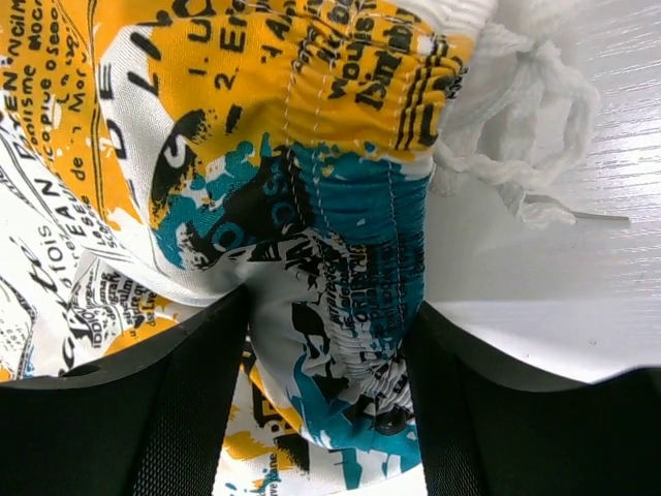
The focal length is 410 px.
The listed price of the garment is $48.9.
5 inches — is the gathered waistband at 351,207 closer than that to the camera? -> Yes.
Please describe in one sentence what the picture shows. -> Two dark gripper fingers are positioned at a gathered fabric garment printed with lettering in yellow, teal, black and white, which lies on a pale surface beside a knotted white cord.
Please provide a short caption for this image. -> A robotic gripper at the gathered edge of a colourful, text-printed fabric.
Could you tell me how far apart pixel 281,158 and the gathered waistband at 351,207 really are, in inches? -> 0.7 inches.
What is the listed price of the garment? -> $48.9
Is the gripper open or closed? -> Open, with fabric between the fingers
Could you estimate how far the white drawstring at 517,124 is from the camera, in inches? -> 3.9 inches.
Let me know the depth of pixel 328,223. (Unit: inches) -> 3.6 inches.
